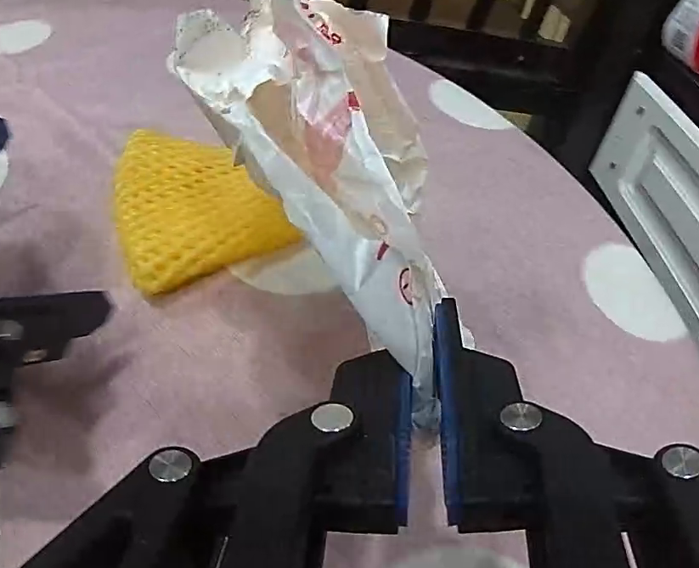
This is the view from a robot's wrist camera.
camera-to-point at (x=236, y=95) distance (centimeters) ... 10
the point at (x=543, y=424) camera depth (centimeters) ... 8
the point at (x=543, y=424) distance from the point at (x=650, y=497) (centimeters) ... 2
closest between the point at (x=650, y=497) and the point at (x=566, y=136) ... point at (x=650, y=497)
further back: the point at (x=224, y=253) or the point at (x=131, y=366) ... point at (x=224, y=253)
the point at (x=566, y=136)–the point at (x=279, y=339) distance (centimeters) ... 113
